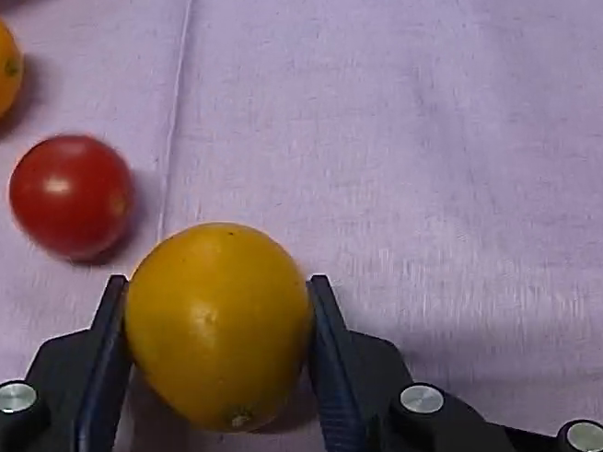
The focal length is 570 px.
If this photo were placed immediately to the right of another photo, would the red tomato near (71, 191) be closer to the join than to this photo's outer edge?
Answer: yes
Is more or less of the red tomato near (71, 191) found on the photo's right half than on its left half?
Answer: less
